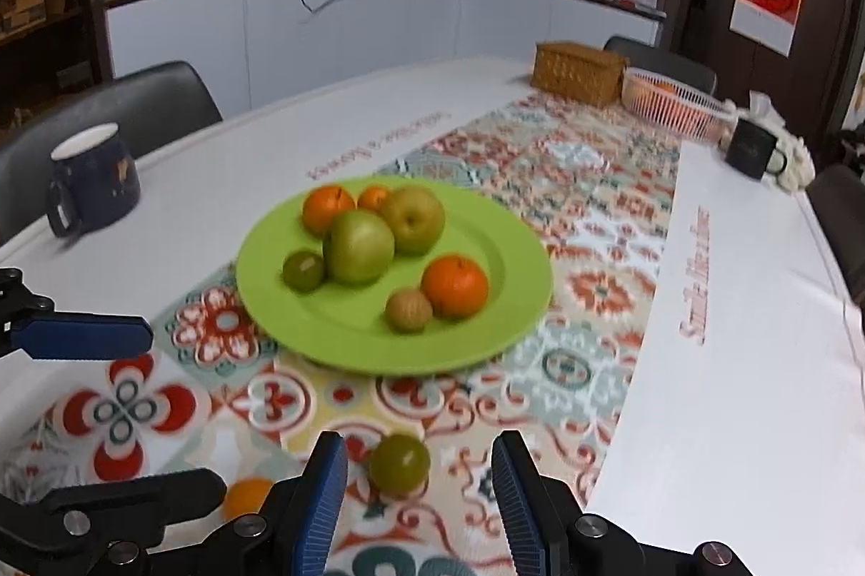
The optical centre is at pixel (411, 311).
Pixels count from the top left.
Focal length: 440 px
<question>camera frame is x forward, y left, z up. where is the dark blue mug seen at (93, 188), in inches?</question>
<answer>[12.4, 12.0, 5.0]</answer>
